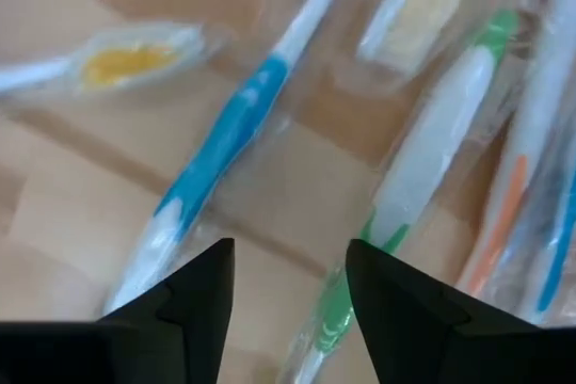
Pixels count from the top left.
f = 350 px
(1) From the camera's perspective, if the gripper moves sideways to knock the green accent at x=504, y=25 aside, is the gripper side farthest from the green accent its left or right?
Solution: Left.
(2) If you stood in front of the camera looking at it, would the green accent be on your left?
Solution: Yes.
